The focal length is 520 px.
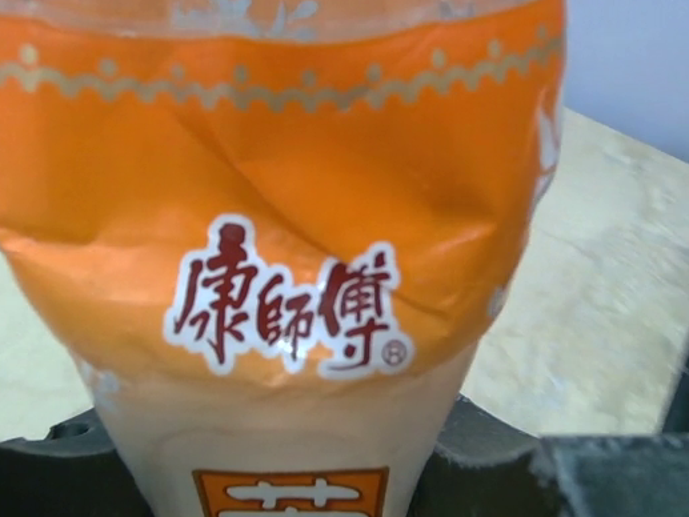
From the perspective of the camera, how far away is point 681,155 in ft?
2.111

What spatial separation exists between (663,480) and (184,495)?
0.048 meters

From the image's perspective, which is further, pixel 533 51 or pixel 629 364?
pixel 629 364

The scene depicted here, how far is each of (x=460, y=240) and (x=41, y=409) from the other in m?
0.417

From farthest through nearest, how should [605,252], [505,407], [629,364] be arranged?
1. [605,252]
2. [629,364]
3. [505,407]

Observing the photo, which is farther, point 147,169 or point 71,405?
point 71,405

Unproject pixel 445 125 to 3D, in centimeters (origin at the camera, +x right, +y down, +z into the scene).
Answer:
(0.8, -1.1, 4.3)

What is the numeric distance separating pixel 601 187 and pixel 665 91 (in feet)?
0.502

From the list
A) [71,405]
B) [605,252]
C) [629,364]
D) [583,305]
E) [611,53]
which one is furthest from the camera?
[611,53]

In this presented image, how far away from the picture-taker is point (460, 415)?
0.085 meters

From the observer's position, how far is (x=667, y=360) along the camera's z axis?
0.450m

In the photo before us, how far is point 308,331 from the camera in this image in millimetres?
45

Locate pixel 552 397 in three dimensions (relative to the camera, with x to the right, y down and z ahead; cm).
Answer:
(16.6, 11.1, 41.9)

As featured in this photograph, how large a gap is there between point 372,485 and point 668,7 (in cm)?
67.7

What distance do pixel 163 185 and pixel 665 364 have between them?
0.507m

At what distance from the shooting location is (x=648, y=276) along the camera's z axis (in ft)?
1.662

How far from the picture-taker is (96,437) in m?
0.069

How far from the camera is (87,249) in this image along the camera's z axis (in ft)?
0.149

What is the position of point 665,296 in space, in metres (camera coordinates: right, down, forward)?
(0.304, 0.036, 0.493)

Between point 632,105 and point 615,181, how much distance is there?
4.97 inches

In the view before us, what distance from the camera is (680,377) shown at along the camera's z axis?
44.0 centimetres

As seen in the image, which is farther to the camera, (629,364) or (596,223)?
(596,223)

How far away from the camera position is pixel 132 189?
4.4 centimetres
